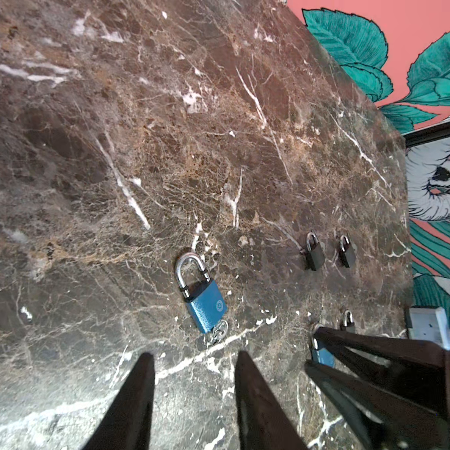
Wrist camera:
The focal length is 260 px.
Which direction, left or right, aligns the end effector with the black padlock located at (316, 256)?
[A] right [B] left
A
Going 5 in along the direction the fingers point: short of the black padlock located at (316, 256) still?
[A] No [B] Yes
B
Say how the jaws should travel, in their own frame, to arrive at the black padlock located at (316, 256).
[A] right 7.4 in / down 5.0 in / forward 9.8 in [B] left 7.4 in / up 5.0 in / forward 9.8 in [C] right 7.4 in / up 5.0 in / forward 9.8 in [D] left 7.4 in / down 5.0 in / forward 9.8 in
A
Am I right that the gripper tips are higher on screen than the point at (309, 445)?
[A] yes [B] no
A
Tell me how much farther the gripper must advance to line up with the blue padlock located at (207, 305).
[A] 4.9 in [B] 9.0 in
A
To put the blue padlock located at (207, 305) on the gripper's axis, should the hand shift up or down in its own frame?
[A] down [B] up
A
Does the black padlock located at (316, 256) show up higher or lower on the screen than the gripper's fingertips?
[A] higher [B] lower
A
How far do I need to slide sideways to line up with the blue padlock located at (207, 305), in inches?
Right 0.7 in
